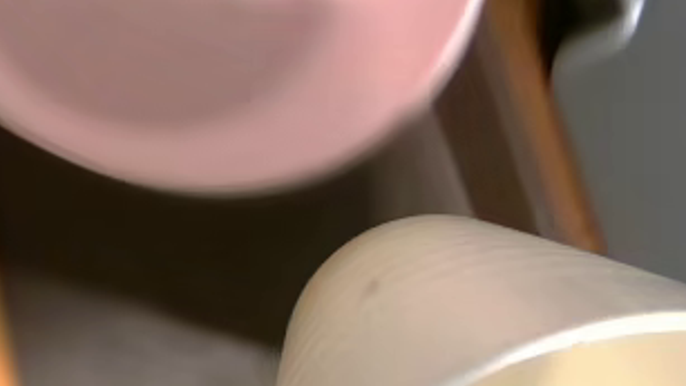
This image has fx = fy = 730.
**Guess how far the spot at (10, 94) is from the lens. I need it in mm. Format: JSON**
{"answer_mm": 144}

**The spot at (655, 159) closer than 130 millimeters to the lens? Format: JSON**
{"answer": false}

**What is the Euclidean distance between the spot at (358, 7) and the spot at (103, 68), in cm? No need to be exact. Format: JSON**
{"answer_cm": 6}

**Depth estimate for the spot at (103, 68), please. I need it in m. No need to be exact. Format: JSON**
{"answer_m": 0.15}

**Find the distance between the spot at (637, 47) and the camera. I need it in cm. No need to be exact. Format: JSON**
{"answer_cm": 19}

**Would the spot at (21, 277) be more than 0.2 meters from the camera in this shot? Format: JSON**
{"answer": false}

